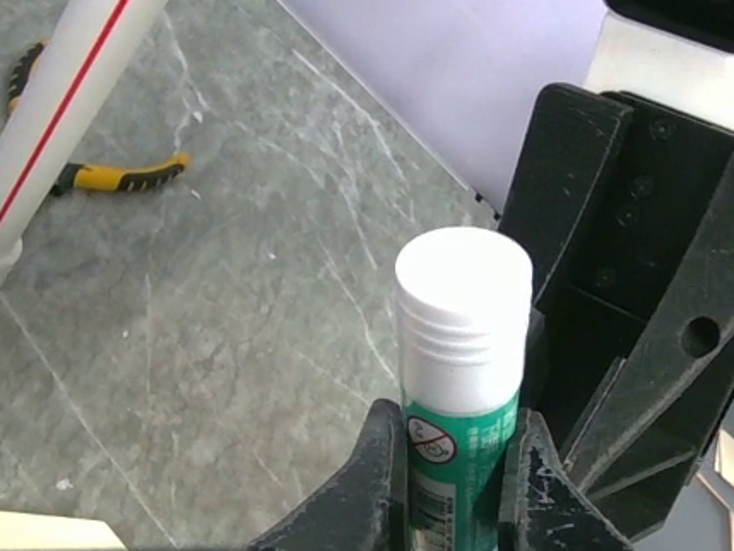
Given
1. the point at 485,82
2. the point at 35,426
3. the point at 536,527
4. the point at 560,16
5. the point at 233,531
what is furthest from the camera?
the point at 485,82

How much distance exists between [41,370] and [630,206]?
13.97 inches

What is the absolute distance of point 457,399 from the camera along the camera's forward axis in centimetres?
10.6

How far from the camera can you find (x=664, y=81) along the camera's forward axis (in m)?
0.177

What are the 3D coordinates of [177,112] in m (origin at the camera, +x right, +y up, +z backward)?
(-0.136, 0.120, -0.591)

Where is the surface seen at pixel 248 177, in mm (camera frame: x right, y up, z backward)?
(-87, 75, -602)

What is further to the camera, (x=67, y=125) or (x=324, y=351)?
(x=324, y=351)

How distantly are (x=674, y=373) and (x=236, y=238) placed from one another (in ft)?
1.453

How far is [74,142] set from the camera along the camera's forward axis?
33.7 centimetres

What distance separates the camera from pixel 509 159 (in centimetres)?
81.4

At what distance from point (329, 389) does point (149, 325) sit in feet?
0.425

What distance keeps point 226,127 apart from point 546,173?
47.2 centimetres

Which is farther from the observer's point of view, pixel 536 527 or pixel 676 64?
pixel 676 64

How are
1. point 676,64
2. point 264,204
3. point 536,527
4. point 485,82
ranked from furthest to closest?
point 485,82 > point 264,204 > point 676,64 > point 536,527

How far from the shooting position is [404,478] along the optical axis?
4.09 inches

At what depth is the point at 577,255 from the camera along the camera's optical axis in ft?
0.593

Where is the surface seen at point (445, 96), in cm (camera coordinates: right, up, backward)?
(8.6, 18.9, -79.7)

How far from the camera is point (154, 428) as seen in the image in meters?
0.451

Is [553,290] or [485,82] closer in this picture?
[553,290]

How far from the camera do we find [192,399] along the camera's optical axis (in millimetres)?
475

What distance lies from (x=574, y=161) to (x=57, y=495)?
339 millimetres

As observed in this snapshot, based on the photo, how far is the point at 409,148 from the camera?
757mm

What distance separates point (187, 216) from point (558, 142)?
408 mm
